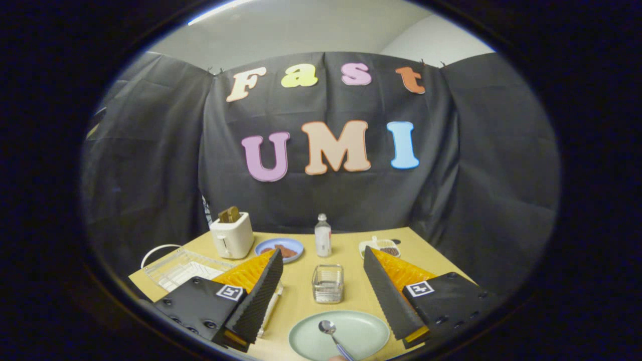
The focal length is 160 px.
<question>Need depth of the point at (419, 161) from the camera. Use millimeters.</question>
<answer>roughly 825 millimeters</answer>
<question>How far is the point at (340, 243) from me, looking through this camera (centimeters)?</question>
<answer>roughly 69.1 centimeters</answer>
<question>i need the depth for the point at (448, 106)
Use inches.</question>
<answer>roughly 29.5 inches</answer>
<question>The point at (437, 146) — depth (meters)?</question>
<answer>roughly 0.785 meters</answer>
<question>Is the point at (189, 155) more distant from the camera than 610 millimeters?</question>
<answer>yes</answer>
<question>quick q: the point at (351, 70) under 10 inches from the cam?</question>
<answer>no</answer>
